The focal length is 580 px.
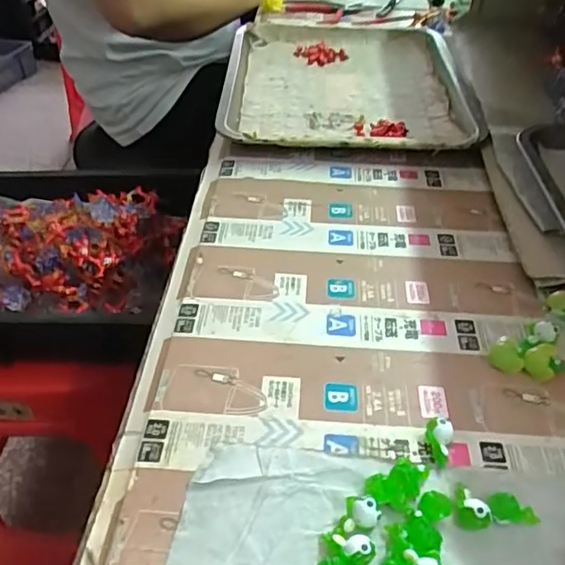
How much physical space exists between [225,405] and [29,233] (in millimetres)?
562

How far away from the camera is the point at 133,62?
98.4cm

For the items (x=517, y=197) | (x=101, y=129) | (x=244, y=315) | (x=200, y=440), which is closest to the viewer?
(x=200, y=440)

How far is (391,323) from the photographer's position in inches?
15.48

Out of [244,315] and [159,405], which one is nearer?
[159,405]

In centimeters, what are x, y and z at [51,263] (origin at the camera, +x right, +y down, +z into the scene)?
(-29.8, -2.4, 74.4)

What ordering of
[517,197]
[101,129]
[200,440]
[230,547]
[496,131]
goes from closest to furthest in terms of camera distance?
[230,547] < [200,440] < [517,197] < [496,131] < [101,129]

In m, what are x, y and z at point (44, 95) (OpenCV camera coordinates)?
(-1.024, -0.804, 2.476)

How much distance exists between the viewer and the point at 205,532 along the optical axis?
287 millimetres

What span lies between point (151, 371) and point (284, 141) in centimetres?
26.1

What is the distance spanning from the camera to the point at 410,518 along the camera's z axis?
11.35 inches

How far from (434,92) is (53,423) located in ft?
1.993

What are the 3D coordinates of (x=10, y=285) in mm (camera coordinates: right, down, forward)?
(-345, 4, 730)

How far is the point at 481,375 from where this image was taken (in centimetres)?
36.3

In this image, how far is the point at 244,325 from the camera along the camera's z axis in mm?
391

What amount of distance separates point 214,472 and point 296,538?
5.5 cm

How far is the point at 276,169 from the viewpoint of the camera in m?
0.531

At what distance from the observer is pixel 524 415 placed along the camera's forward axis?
340 mm

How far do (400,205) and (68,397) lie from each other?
0.462 m

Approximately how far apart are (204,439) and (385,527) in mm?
108

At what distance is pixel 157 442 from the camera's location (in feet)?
1.063

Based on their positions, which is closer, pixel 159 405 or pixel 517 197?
pixel 159 405

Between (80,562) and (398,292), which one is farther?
(398,292)
